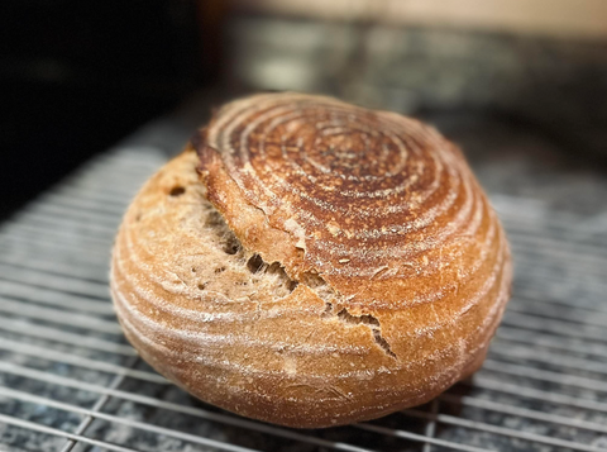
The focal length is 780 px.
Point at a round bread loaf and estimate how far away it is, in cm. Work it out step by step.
Pixel: (312, 265)
Opposite edges: (111, 265), (510, 265)
Span in pixels = 510 - 111 = 399 px
Physical span ~ 20.5 cm
Depth = focal length * physical span / span in pixels = 780 * 20.5 / 399 = 40.1 cm
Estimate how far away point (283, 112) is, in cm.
47.8
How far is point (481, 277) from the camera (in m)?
0.419
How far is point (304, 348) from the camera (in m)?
0.380
